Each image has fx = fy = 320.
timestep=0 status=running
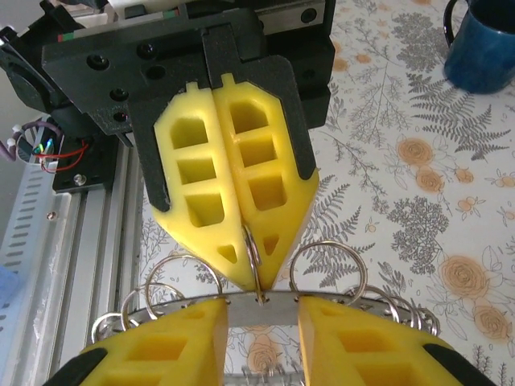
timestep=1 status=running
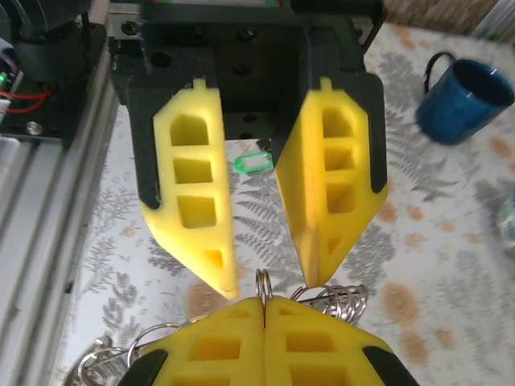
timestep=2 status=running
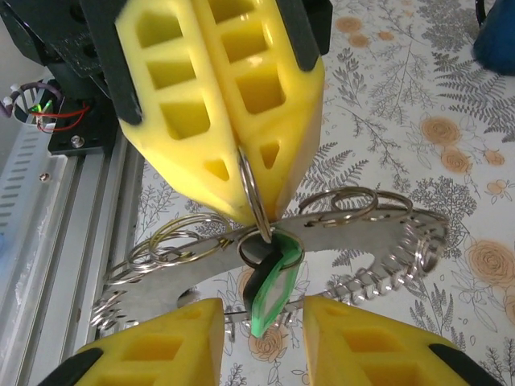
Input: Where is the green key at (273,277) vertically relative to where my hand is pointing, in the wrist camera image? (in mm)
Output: Up by 12 millimeters.
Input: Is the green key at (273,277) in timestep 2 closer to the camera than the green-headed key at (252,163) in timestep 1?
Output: Yep.
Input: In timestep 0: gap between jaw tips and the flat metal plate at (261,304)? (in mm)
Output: 6 millimeters.
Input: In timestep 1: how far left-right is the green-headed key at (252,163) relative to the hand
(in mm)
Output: Left by 8 millimeters.
